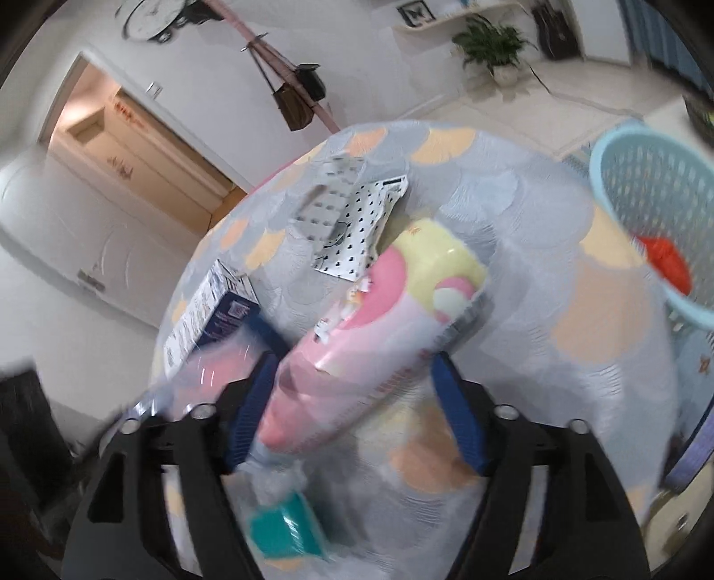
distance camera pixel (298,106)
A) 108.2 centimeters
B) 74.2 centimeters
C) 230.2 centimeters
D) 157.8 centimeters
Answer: A
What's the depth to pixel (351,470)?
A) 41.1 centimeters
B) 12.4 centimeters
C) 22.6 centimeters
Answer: B
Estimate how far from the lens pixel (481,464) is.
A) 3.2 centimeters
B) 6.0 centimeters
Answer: B
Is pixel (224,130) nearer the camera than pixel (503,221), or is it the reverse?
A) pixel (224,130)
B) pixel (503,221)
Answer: B
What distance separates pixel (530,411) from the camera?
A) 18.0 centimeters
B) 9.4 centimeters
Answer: B
